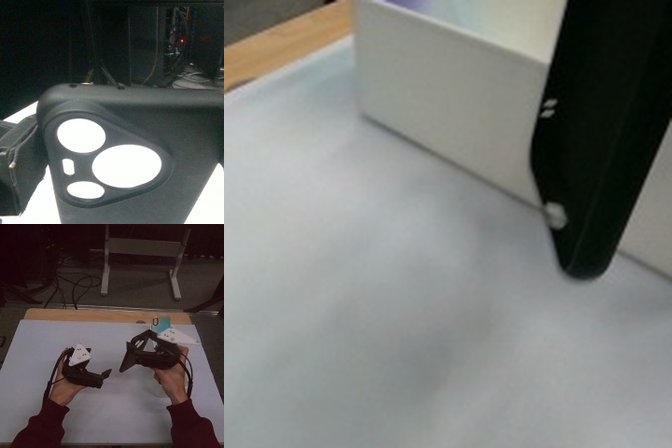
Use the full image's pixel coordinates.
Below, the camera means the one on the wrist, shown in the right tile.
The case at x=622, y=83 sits fourteen centimetres from the camera.
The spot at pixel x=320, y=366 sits twenty-five centimetres from the camera.
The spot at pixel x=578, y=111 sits eighteen centimetres from the camera.
